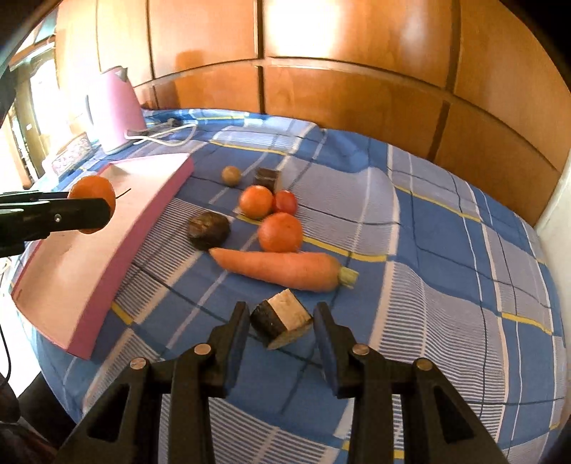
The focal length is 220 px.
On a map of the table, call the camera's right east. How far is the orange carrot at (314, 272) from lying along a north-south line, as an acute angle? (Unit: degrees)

83

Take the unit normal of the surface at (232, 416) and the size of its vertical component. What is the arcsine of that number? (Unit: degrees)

90

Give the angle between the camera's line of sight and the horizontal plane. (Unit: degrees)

44

